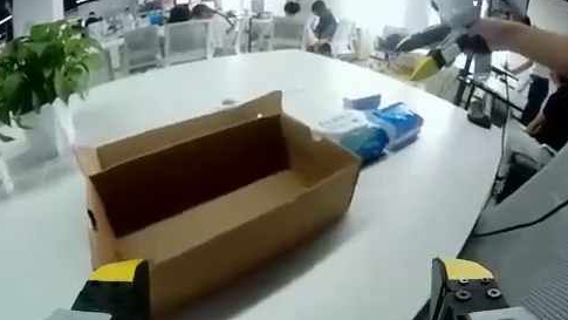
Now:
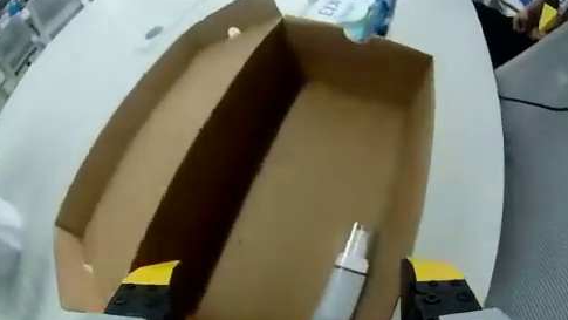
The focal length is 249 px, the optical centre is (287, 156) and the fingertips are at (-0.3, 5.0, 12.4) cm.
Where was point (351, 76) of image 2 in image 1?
[311, 169]
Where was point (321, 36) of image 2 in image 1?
[298, 132]
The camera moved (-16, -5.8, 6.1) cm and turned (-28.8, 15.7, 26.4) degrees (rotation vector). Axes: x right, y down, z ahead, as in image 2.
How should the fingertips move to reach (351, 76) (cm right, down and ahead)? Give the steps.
In image 1: (311, 169)
Lens distortion: small
With the camera's turn undone = (311, 169) rotated by (28.8, -15.7, -26.4) degrees = (214, 42)
Shift in x = 214 - 351 = -137 px
Pixels from centre = 214 - 287 = -73 px
Depth = (focal length · move right - pixels from centre · move ahead) / shift = (249 · (-16) - (-73) · 6.1) / (-137) = (-3984 - (-445.3)) / (-137) = -3538.7 / (-137) = 25.8 cm
Right of the camera ≈ 7.1 cm
Down from the camera ≈ -8.7 cm
Offset = (right, down, depth) - fingertips = (7.1, -8.7, 25.8) - (-0.3, 5.0, 12.4) = (7.4, -13.7, 13.4) cm
Would the fingertips close on that exact spot? no
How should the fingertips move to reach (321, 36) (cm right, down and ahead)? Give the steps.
In image 1: (298, 132)
Lens distortion: noticeable, but triangulation still works here
With the camera's turn undone = (298, 132) rotated by (28.8, -15.7, -26.4) degrees = (176, 2)
Shift in x = 176 - 321 = -145 px
Pixels from centre = 176 - 287 = -111 px
Depth = (focal length · move right - pixels from centre · move ahead) / shift = (249 · (-16) - (-111) · 6.1) / (-145) = (-3984 - (-677.1)) / (-145) = -3306.9 / (-145) = 22.8 cm
Right of the camera ≈ 3.4 cm
Down from the camera ≈ -11.9 cm
Offset = (right, down, depth) - fingertips = (3.4, -11.9, 22.8) - (-0.3, 5.0, 12.4) = (3.7, -16.9, 10.4) cm
Would the fingertips close on that exact spot? no
